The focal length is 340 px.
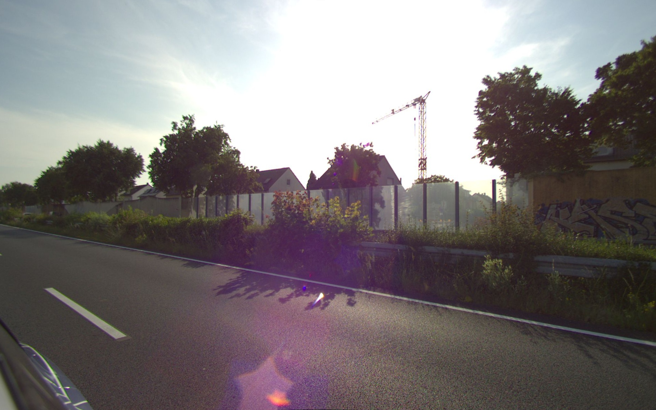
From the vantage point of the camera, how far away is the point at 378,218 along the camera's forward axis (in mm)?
41298

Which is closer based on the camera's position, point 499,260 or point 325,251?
point 499,260

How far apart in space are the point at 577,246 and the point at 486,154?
55.7 ft

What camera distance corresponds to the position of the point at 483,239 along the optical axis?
637 cm

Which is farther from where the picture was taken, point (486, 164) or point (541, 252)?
point (486, 164)

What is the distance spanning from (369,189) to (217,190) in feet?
68.9

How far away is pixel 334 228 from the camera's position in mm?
7998

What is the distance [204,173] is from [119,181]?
142ft

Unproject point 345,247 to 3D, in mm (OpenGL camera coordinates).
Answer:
(546, -1018, -8119)

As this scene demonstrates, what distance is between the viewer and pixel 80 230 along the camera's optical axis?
2202 cm

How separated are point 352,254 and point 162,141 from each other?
1905 inches

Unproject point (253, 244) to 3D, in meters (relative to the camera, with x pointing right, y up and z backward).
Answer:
(-2.14, -1.19, -10.41)

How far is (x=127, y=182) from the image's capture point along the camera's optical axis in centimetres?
7290

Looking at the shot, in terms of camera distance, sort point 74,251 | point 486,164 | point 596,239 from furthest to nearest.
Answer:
point 486,164
point 74,251
point 596,239

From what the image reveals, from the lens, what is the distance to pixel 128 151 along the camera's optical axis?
7305 cm

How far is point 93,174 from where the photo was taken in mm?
68095

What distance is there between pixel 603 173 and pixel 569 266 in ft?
40.8

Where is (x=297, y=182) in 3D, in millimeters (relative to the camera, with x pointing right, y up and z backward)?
(-5062, 4074, -67783)

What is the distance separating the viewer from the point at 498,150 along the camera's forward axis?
18.9 meters

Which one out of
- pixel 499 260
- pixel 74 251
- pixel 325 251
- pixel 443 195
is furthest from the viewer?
pixel 443 195

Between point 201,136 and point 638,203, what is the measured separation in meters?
44.9

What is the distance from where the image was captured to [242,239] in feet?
35.9

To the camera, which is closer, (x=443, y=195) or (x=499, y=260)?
(x=499, y=260)
